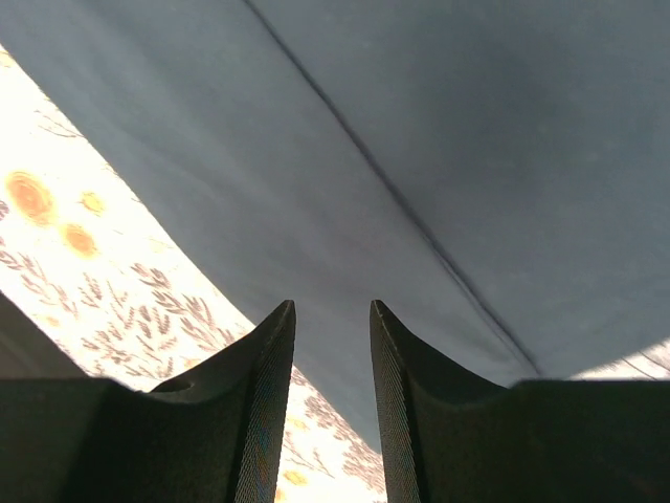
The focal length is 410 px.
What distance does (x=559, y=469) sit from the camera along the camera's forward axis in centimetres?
3.0

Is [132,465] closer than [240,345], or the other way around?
[132,465]

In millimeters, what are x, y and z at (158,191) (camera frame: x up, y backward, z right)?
(39, -245, -106)

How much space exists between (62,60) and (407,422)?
0.262 meters

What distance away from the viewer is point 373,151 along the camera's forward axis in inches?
7.83

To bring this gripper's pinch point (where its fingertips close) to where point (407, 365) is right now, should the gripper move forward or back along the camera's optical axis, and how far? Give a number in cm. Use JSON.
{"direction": "back", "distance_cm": 6.2}

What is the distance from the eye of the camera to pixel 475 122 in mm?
180

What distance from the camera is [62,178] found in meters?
0.262

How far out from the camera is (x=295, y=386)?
0.289 metres

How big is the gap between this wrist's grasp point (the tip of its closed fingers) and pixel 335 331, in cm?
11.1

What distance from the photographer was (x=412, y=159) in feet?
0.641

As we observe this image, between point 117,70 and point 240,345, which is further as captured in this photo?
point 117,70

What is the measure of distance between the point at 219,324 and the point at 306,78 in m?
0.172

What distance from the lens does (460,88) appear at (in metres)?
0.176

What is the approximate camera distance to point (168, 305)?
0.288 meters

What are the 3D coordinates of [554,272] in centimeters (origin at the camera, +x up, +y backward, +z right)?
(-0.8, -20.1, 10.8)

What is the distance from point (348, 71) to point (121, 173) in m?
0.152

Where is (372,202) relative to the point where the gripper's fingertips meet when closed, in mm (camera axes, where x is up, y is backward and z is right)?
(46, -62, 20)

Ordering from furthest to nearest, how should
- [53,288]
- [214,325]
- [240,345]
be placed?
[53,288] > [214,325] > [240,345]

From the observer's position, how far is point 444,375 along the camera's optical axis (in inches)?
3.19

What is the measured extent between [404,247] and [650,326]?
126 mm

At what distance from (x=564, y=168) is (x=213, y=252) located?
0.195 meters

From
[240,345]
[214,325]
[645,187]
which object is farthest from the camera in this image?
[214,325]

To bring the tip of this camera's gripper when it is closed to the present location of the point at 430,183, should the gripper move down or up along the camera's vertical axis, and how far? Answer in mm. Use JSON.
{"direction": "up", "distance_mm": 54}

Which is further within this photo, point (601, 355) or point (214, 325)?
point (214, 325)

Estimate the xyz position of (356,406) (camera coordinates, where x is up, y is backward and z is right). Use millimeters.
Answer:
(-102, -281, 14)

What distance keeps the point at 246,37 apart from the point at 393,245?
0.406 feet
